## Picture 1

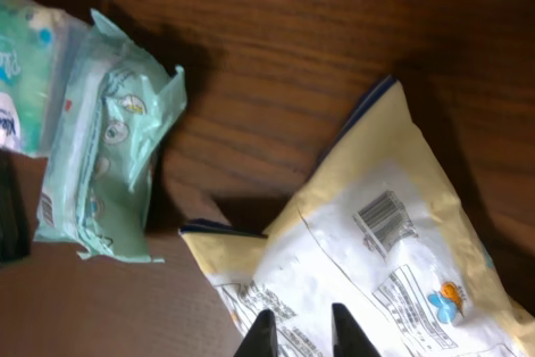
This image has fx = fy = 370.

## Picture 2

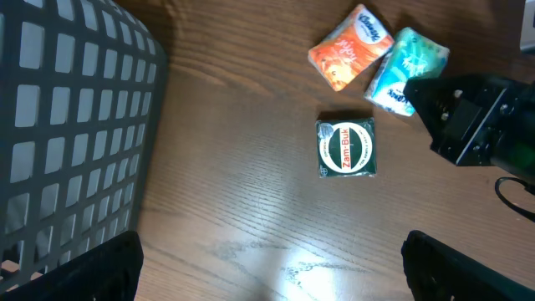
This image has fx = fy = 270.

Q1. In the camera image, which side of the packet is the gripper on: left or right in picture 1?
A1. left

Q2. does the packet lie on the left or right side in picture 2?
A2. right

